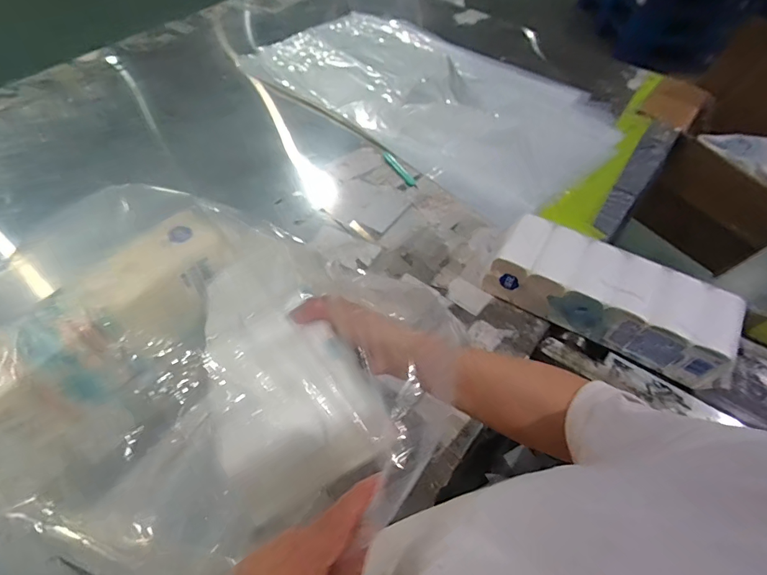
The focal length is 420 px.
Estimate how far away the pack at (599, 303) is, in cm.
70.5
